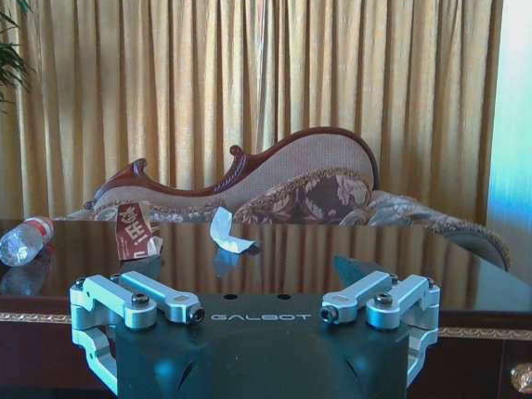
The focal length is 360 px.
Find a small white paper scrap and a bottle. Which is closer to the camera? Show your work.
Small white paper scrap: pixel (236, 245), depth ≈ 72.5 cm
Bottle: pixel (21, 243), depth ≈ 62.8 cm
Depths: 62.8 < 72.5
Closer to the camera: bottle
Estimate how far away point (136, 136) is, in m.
2.67
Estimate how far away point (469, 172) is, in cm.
257.3
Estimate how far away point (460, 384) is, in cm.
50.5
